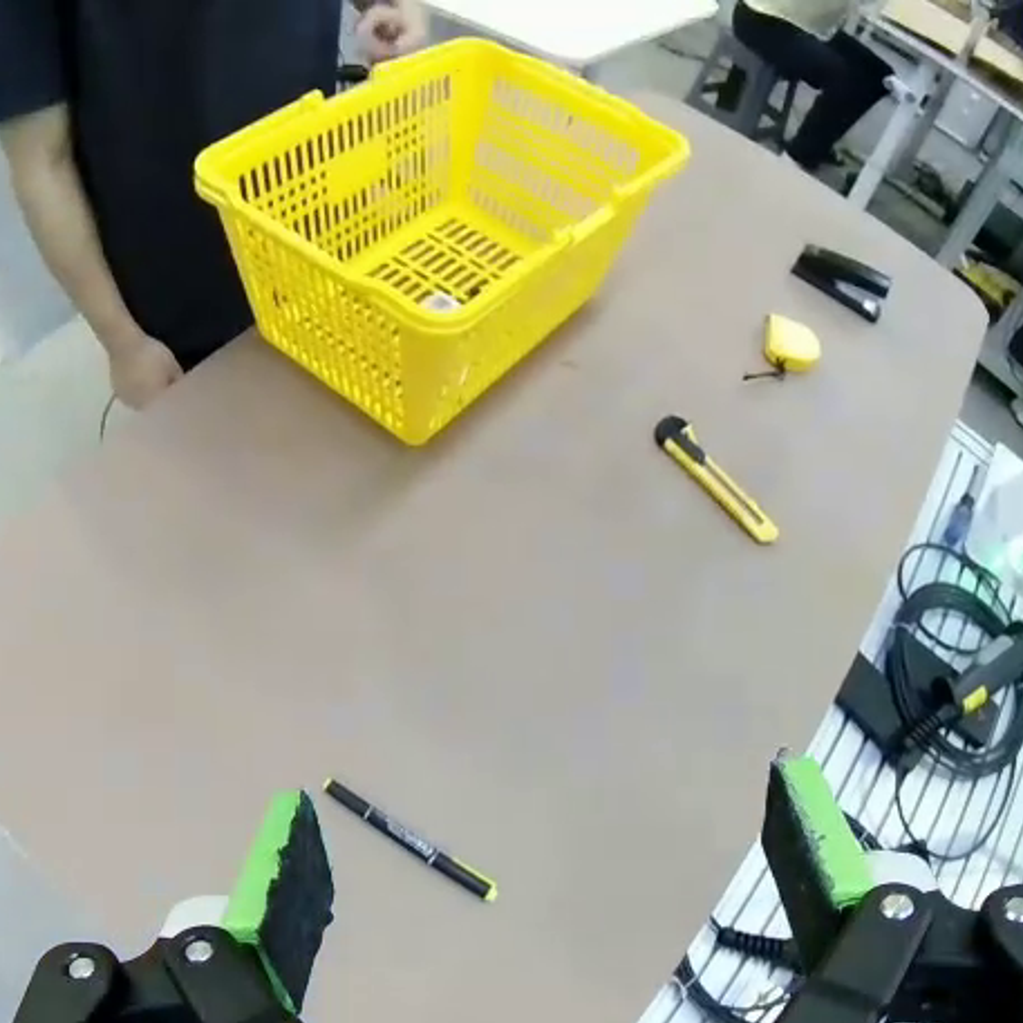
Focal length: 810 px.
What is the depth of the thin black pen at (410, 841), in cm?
53.2
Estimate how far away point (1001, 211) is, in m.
2.381
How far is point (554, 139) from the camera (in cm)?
69.7
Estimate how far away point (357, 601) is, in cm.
58.8
